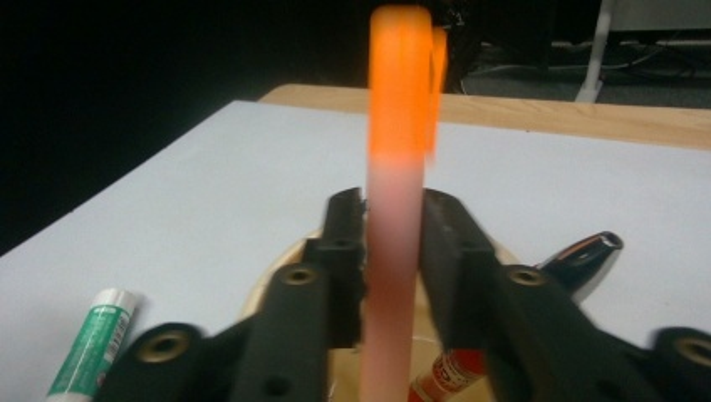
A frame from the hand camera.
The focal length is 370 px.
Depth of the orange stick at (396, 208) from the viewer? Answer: about 9.2 centimeters
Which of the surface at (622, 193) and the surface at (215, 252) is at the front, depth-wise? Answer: the surface at (622, 193)
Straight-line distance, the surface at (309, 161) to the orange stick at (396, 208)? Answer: about 28.1 centimeters
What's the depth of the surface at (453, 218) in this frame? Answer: about 8.6 centimeters
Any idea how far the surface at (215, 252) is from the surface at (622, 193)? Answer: about 30.4 centimeters
